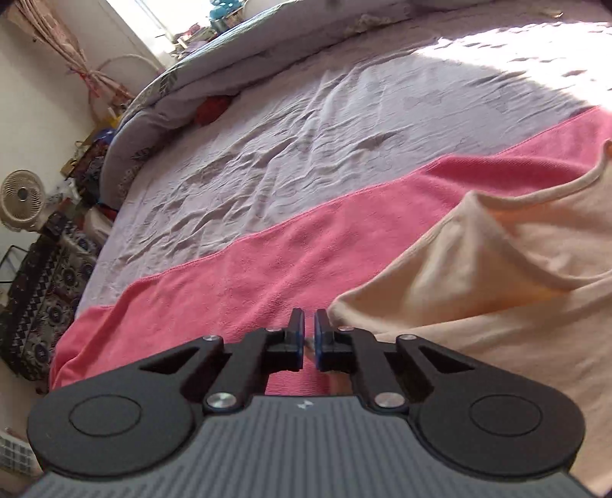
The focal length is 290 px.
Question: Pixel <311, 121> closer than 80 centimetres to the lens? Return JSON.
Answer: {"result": true}

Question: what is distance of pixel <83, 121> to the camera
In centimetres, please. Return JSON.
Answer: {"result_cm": 160.1}

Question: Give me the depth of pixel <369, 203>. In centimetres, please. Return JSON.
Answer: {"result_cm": 22.5}

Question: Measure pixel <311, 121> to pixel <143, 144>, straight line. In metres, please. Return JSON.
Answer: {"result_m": 0.563}

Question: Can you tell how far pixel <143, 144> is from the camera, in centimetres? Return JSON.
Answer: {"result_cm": 66.8}

